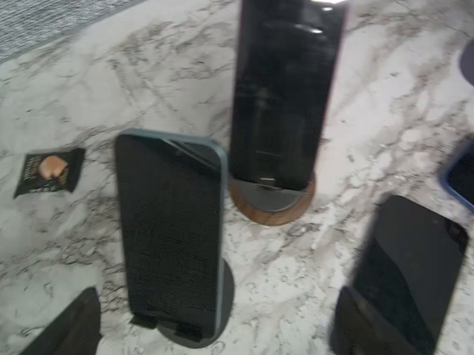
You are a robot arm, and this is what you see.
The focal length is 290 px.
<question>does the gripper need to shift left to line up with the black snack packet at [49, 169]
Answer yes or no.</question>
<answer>Yes.</answer>
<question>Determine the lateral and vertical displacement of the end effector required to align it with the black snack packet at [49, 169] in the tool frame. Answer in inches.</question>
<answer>Go 7.4 inches to the left and 3.8 inches down.</answer>
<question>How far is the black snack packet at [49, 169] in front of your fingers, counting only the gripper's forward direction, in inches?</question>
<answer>8.6 inches from the fingertips.</answer>
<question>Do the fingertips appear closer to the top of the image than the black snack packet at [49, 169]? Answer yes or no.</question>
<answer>No.</answer>
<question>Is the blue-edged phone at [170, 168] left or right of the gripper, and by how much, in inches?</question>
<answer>Approximately 1.0 inches to the left.</answer>
